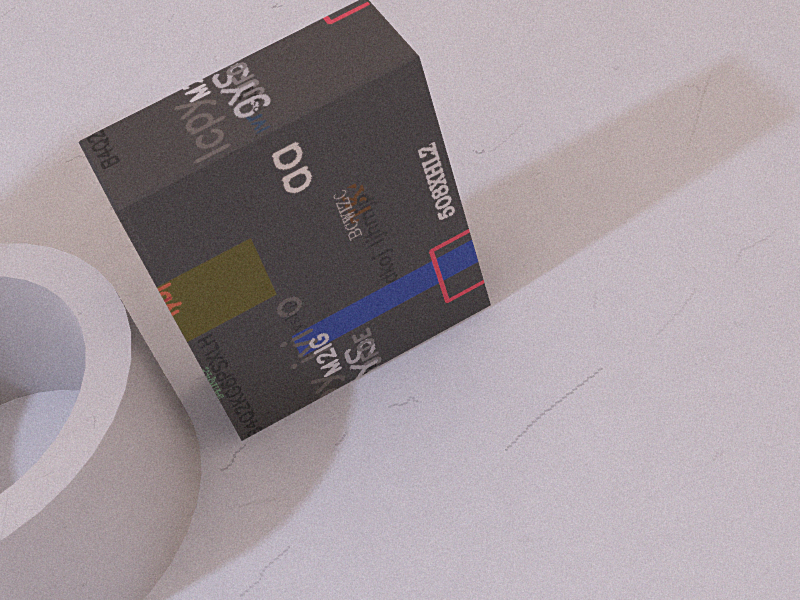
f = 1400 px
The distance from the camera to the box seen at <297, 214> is 31.9cm.
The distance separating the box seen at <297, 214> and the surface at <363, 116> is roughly 2.8cm.
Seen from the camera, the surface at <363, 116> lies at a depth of 30.9cm.
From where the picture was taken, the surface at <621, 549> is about 31.3cm away.
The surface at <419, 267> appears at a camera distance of 34.7cm.
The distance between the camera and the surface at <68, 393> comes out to 38.4cm.
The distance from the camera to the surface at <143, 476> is 32.3cm.
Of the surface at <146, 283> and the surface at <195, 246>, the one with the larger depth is the surface at <146, 283>.
